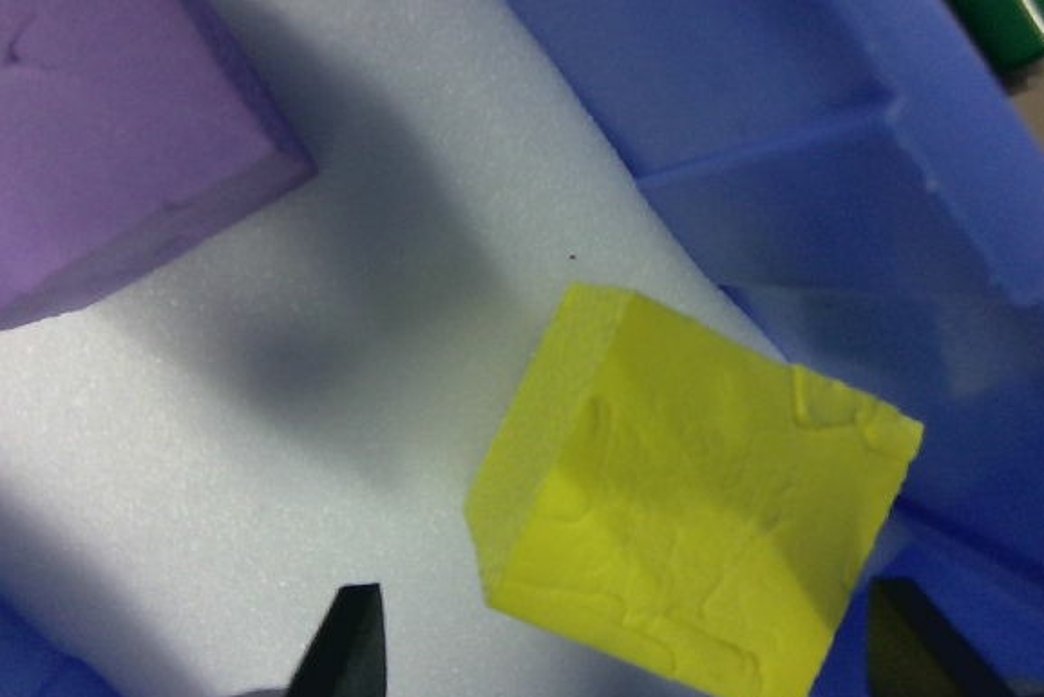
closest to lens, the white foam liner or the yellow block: the yellow block
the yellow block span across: 8.0 cm
